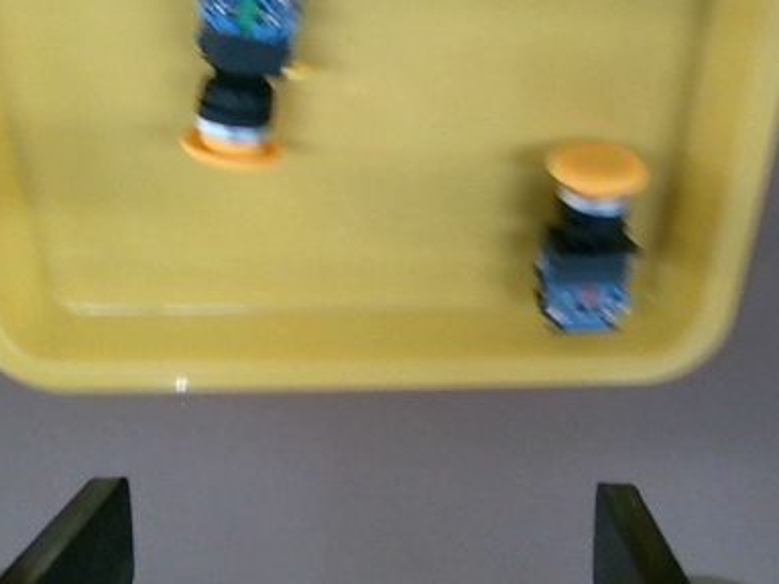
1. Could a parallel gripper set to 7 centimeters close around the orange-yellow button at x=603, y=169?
yes
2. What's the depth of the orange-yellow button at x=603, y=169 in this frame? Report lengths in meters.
0.326 meters
